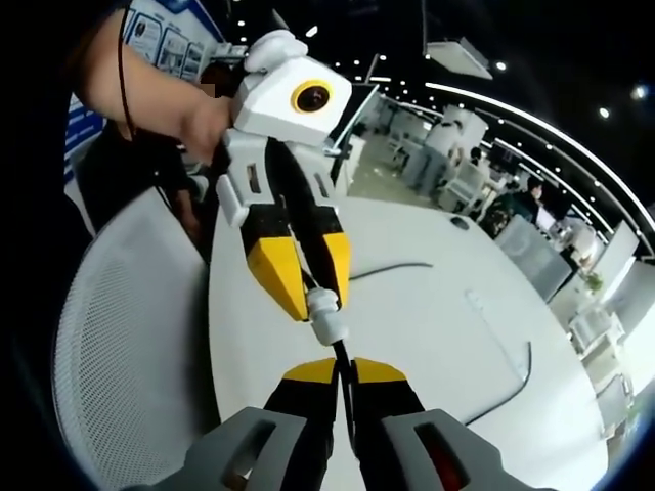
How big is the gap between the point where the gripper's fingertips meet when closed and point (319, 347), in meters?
0.19

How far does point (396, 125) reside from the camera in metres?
4.70

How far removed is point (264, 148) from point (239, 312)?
9.85 inches

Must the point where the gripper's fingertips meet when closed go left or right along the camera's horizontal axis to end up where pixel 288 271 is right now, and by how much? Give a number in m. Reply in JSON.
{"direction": "left", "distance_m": 0.030}

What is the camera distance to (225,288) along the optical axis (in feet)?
1.04

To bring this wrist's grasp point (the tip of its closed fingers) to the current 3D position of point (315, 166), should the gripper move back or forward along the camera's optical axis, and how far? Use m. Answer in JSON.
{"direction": "forward", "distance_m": 0.032}

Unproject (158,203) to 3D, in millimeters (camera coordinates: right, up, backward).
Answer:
(-268, 77, -235)

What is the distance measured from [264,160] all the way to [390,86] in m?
6.23

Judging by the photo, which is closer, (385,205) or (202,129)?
(202,129)

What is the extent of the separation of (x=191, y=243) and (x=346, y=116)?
1.771 ft

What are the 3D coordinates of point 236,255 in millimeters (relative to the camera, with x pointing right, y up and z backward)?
(-190, -1, -379)

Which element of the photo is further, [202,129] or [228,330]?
[228,330]

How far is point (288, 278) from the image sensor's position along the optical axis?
0.366ft

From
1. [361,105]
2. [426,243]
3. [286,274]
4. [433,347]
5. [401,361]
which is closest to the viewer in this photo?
[286,274]

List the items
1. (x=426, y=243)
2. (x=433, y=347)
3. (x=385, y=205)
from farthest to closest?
(x=385, y=205), (x=426, y=243), (x=433, y=347)

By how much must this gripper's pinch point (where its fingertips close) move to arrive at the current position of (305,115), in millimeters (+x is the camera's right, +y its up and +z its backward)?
(-26, 158, 0)

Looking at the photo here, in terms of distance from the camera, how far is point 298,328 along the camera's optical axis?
30.8cm

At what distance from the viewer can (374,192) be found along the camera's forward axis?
288.5 centimetres

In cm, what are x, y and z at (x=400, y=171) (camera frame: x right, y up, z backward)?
(132.0, 173.6, -413.7)

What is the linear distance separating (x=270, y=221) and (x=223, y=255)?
0.31 meters

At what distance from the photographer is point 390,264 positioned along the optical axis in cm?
49.7

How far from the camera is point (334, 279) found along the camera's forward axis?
0.13 meters

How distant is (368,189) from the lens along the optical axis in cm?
292.0

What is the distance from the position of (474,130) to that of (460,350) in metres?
5.63

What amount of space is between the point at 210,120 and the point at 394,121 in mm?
5888

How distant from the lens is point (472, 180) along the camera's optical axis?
242.5 cm

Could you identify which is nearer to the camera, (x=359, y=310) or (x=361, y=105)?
(x=359, y=310)
